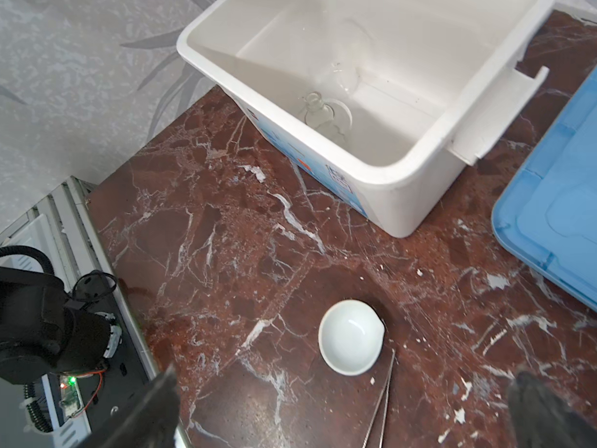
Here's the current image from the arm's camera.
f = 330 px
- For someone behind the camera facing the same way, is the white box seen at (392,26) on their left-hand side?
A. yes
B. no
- B.
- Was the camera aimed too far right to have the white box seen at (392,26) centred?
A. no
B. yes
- A.
